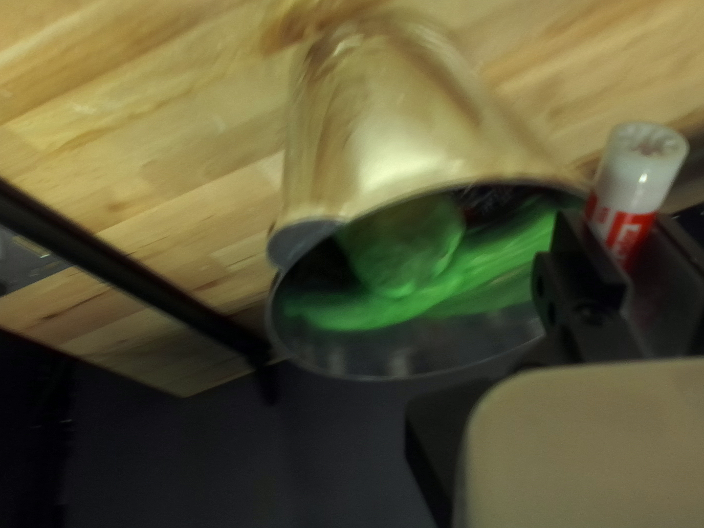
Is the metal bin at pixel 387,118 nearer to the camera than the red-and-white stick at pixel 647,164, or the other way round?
The red-and-white stick sits closer.
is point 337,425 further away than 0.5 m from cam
Yes.
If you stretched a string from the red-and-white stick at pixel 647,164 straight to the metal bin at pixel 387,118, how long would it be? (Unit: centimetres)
About 12.4 cm.
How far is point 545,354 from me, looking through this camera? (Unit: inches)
Maybe 4.2 in.
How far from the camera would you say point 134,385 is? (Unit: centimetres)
It's about 73.3 cm away.
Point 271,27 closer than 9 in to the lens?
No.
